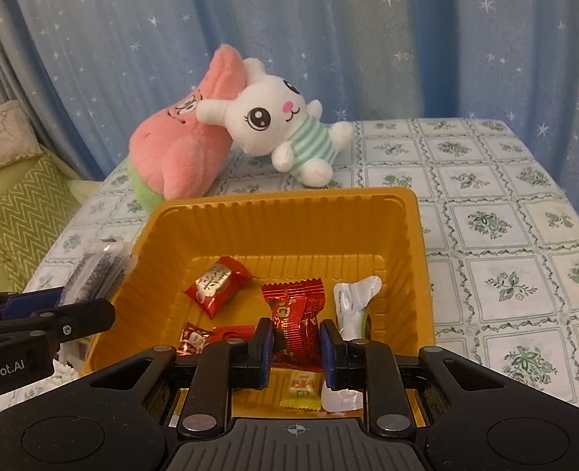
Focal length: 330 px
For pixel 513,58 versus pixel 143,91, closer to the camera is pixel 513,58.
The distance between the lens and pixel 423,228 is 34.4 centimetres.
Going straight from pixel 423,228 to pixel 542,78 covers 46.5 centimetres.
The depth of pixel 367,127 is 54.4 centimetres.
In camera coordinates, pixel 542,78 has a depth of 44.7 centimetres.
